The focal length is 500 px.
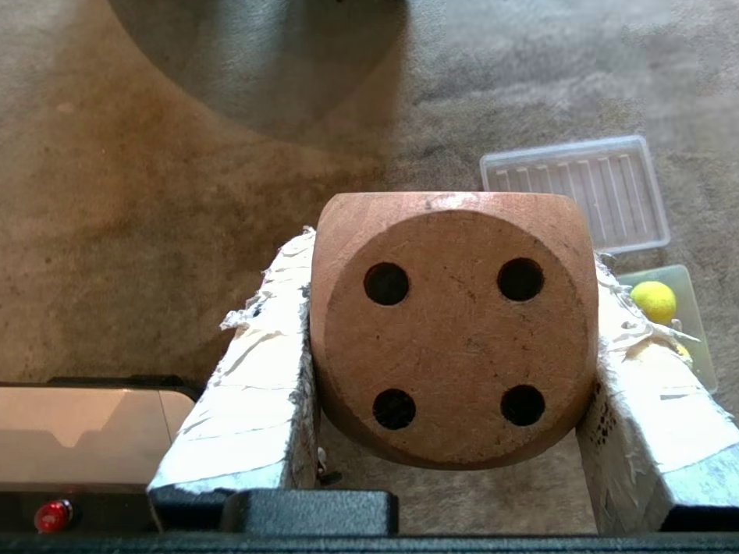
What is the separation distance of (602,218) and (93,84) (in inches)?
33.03

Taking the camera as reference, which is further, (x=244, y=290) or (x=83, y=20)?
(x=83, y=20)

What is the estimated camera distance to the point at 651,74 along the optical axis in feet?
2.59

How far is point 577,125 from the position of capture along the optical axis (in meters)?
0.78

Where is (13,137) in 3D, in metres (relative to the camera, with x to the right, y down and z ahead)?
(-0.566, -0.222, 0.829)

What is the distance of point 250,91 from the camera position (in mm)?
819

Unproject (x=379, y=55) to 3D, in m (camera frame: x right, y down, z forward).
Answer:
(0.017, -0.361, 0.818)

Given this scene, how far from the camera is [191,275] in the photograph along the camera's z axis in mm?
771

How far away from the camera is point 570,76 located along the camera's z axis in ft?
2.61

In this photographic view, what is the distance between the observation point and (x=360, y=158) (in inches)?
31.02

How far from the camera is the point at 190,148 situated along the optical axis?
0.81 meters

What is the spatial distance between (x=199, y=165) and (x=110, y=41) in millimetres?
273

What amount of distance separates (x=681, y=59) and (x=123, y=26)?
924 millimetres

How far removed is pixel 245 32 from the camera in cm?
83.9

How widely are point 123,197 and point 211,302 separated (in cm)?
22.2

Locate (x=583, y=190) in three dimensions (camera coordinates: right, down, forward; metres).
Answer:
(0.329, -0.132, 0.754)

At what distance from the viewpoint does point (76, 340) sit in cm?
76.5

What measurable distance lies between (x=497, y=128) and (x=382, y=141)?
18.3 cm

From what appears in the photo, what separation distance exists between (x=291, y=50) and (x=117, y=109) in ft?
0.97
